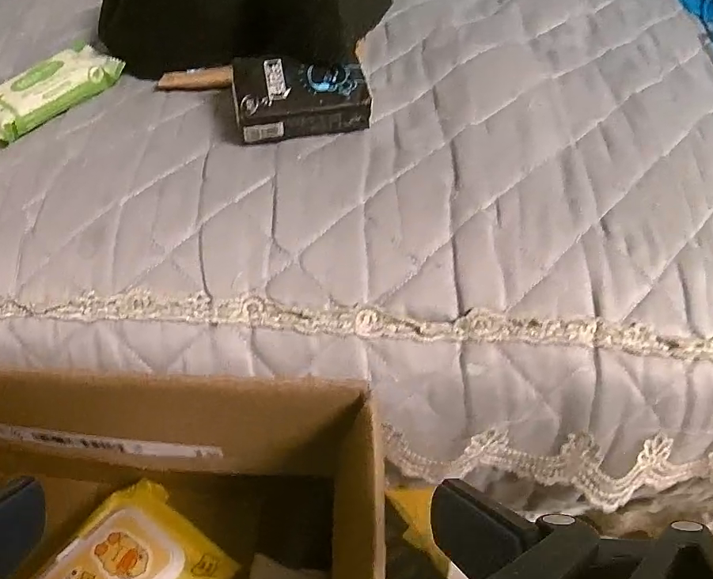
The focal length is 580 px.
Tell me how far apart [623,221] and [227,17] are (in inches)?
10.57

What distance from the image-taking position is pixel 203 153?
32.9cm

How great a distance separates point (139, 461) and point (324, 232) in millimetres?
149

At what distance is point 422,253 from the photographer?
0.973ft

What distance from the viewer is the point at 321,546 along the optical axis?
29.6cm

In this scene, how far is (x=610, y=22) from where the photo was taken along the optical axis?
1.430 ft

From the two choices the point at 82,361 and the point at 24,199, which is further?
the point at 24,199

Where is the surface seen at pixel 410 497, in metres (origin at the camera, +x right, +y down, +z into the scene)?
(0.035, 0.123, 0.343)

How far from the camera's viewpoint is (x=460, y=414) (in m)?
0.29

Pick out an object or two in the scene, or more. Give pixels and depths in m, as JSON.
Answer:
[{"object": "open cardboard box", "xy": [107, 399], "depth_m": 0.220}, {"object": "small black printed box", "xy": [299, 100], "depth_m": 0.312}, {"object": "yellow wipes pack", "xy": [126, 569], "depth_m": 0.277}, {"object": "green wipes pack", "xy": [38, 91], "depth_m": 0.336}]

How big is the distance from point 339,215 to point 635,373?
6.83 inches

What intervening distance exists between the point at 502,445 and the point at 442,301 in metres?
0.08

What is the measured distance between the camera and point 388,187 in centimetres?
31.3

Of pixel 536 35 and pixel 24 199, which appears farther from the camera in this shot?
pixel 536 35

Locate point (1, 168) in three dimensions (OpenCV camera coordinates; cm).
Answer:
(-22.1, -8.2, 32.4)

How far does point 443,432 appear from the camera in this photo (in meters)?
0.29

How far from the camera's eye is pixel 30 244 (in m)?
0.29

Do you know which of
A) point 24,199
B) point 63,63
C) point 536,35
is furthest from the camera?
point 536,35
